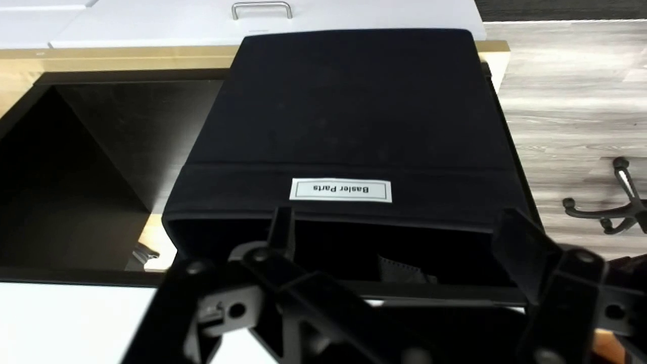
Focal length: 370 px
Where in the image can you see a can? Don't guess: give "null" if it isn't shown. Answer: null
Which sits further from the lens, point (572, 162) or point (580, 95)? Answer: point (572, 162)
How far from the camera would you say the white label is (cm)? Round it. Leave out the unit. Don't guess: give "null" if it isn't shown. Answer: 33
How far is it from point (102, 60) over to point (563, 224) (cm)? Round it. Leave out the unit. Answer: 262
